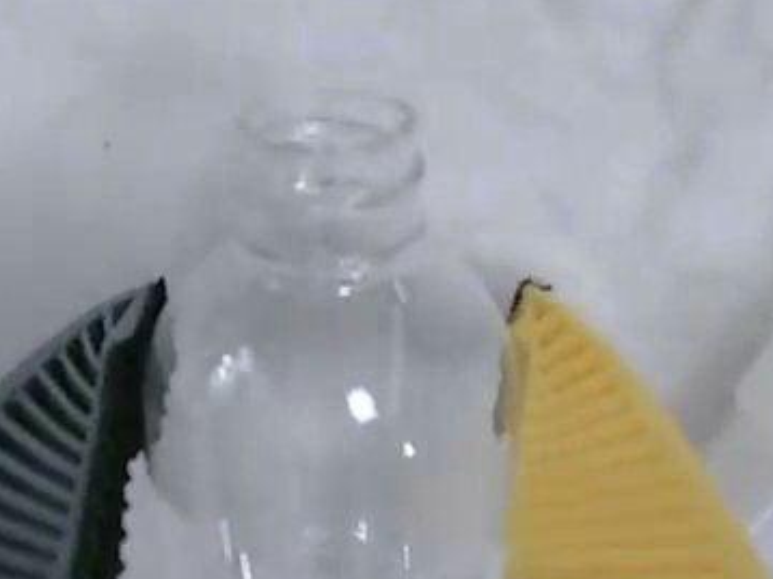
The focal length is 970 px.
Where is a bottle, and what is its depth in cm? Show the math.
Location: (357, 392)
Edge pixels: (150, 387), (497, 387)
Span in the image = 497 - 150 = 347 px
Actual span: about 4.7 cm
Depth = focal length * actual span / span in the image = 970 * 4.7 / 347 = 13.1 cm
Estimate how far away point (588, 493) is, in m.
0.106
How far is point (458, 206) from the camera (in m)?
0.131
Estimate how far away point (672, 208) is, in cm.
12.8
